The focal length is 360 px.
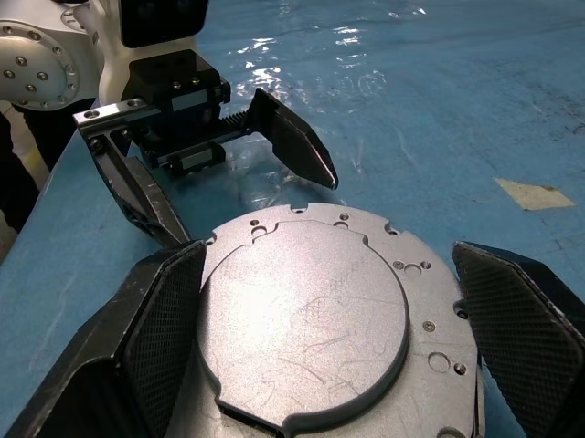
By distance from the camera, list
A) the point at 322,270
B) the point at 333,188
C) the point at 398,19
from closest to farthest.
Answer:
the point at 322,270, the point at 333,188, the point at 398,19

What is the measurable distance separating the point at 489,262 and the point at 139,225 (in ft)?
0.422

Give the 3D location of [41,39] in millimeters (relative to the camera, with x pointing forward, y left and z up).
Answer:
(210, 147, 107)

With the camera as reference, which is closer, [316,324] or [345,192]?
[316,324]

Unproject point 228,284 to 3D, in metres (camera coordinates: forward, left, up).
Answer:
(0.097, 0.017, -0.017)

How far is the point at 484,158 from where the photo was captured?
0.676 ft

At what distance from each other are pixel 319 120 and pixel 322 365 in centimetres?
20.9

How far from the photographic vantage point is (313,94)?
29.2 centimetres

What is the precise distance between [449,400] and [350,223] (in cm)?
5.6

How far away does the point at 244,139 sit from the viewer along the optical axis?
250 mm

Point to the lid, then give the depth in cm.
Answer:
(311,319), 8.7 cm

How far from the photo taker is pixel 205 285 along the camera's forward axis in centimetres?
9.8

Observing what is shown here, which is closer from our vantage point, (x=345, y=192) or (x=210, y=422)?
(x=210, y=422)

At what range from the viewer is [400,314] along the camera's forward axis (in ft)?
0.280

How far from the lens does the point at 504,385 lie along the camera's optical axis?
2.99 inches

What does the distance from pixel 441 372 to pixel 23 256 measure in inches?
8.18

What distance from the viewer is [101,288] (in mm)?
168

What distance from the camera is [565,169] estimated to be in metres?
0.192
